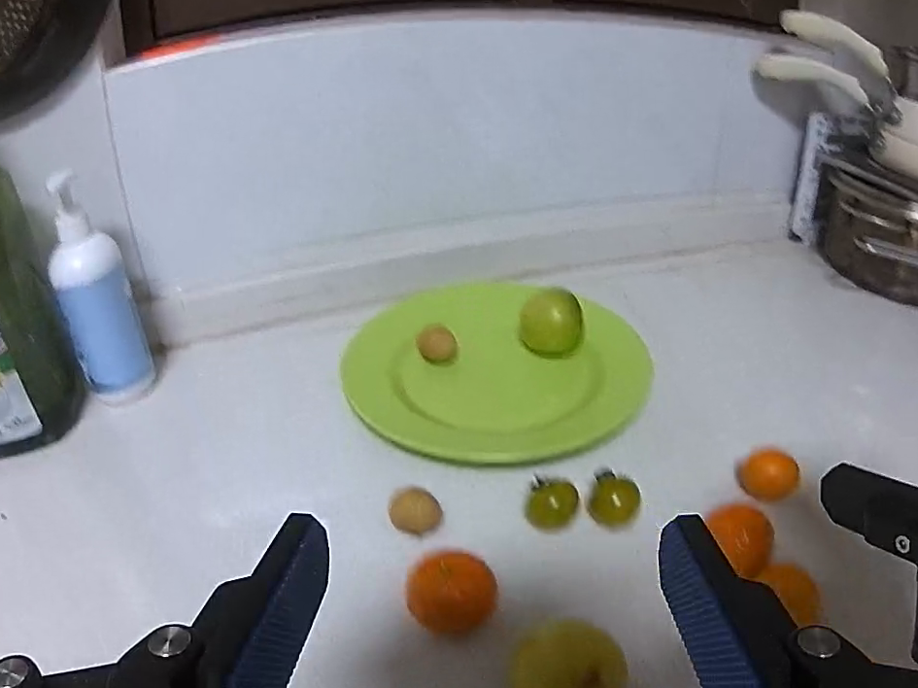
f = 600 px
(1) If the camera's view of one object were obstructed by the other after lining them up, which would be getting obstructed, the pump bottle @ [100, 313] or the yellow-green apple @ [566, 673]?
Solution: The pump bottle.
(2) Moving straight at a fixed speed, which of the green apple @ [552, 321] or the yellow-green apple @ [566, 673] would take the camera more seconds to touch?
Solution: The green apple.
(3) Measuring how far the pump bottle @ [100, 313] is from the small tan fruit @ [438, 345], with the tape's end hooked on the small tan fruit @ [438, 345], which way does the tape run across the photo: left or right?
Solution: Left.
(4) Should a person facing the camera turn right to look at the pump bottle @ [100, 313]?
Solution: Yes.
